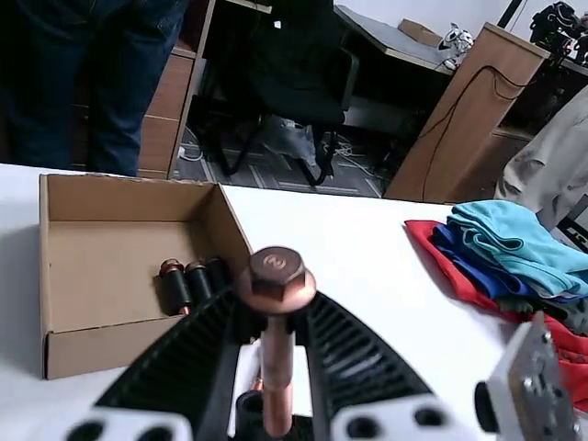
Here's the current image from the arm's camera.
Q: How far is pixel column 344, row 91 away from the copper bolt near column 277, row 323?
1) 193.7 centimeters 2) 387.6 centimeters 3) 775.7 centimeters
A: 1) 193.7 centimeters
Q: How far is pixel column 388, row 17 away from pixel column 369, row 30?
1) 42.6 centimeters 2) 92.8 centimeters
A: 1) 42.6 centimeters
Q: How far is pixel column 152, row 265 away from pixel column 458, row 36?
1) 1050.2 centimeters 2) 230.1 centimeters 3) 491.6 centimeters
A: 2) 230.1 centimeters
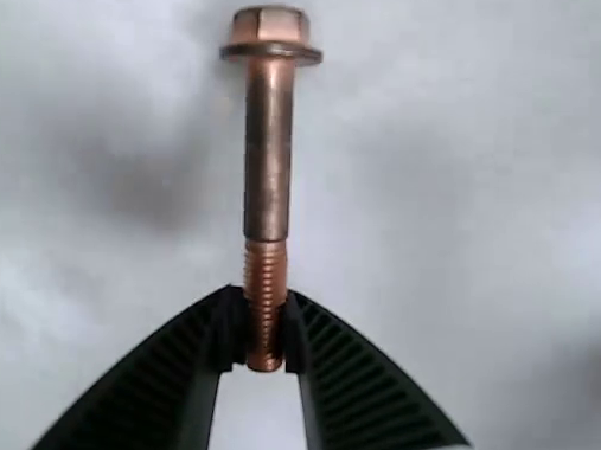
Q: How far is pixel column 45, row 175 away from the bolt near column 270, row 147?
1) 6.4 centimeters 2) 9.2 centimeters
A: 1) 6.4 centimeters
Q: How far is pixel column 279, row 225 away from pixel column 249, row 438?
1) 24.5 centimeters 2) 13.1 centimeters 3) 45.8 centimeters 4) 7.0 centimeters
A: 2) 13.1 centimeters
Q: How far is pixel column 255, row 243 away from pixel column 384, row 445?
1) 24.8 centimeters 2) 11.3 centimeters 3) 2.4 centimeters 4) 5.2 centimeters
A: 4) 5.2 centimeters
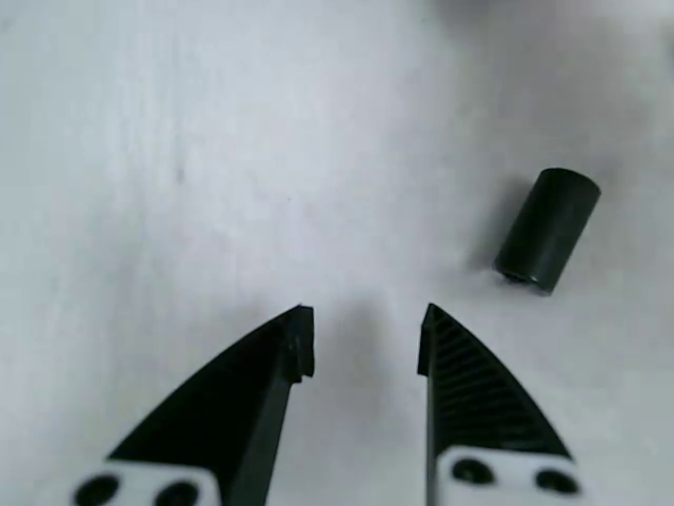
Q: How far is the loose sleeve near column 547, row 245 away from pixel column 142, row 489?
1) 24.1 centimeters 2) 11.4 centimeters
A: 2) 11.4 centimeters
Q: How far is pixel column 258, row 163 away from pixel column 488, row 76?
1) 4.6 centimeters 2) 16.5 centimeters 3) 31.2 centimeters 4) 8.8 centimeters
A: 4) 8.8 centimeters
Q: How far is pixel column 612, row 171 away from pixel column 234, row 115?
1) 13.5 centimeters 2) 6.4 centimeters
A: 1) 13.5 centimeters
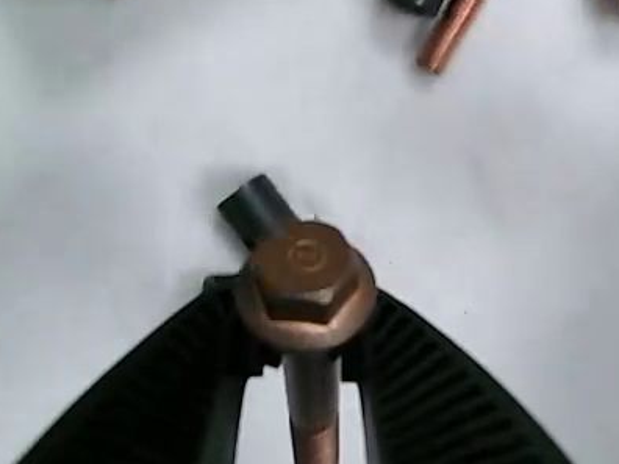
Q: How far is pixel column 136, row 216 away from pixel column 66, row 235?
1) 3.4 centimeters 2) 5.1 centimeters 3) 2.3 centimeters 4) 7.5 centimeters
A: 3) 2.3 centimeters
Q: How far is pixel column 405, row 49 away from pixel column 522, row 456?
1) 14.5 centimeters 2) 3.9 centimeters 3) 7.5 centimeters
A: 1) 14.5 centimeters
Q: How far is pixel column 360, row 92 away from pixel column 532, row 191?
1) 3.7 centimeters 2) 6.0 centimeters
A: 2) 6.0 centimeters
